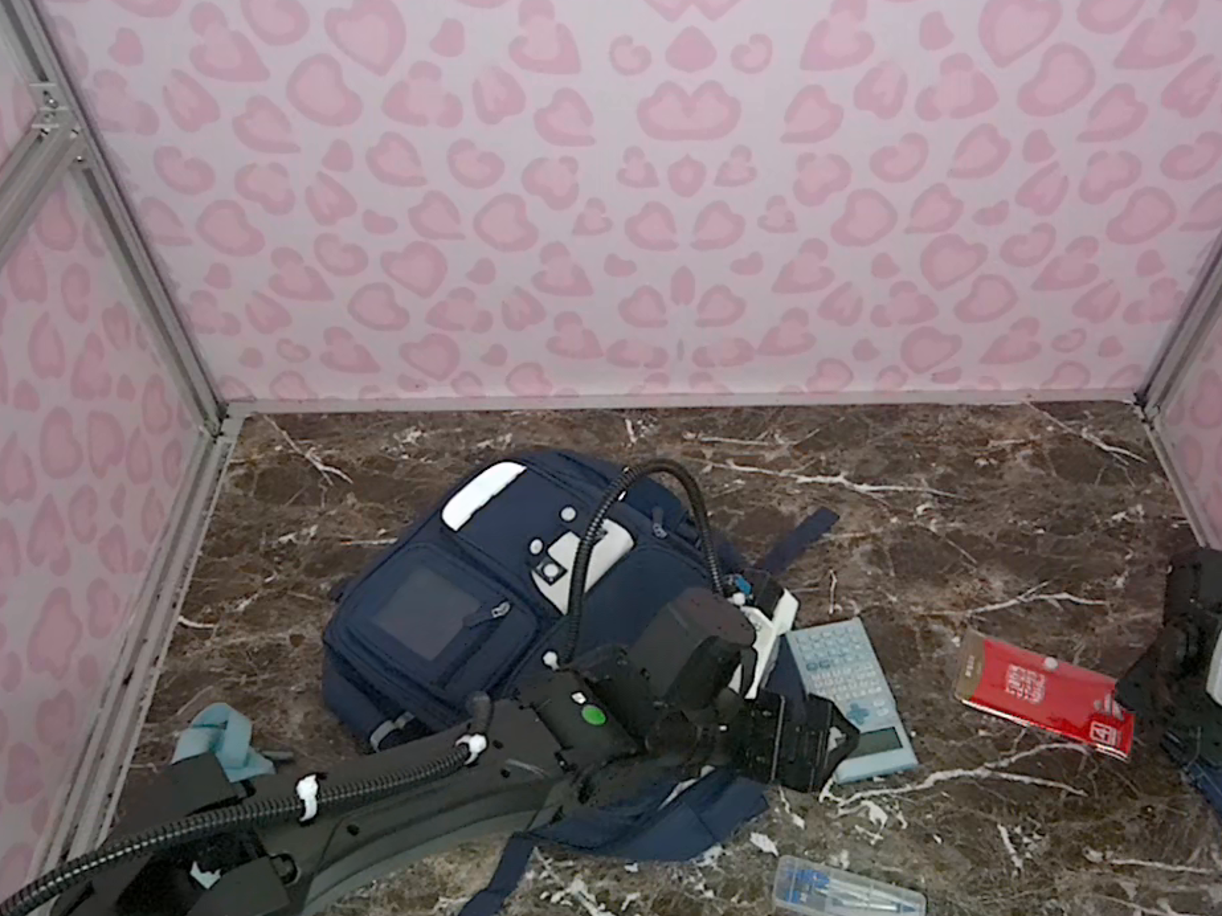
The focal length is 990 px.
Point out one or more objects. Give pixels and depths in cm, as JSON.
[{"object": "clear plastic pen case", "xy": [855, 902], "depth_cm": 84.0}]
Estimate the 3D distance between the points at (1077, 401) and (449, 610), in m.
0.818
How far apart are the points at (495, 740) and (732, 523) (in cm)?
59.4
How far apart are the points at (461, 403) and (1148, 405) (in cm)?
86.8
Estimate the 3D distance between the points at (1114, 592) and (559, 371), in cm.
68.0
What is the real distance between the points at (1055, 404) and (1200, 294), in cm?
19.9
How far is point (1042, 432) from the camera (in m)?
1.201
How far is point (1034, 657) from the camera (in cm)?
100.2
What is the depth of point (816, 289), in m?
1.144
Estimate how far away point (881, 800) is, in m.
0.908
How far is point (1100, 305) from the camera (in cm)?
116.6
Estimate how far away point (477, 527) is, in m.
1.017
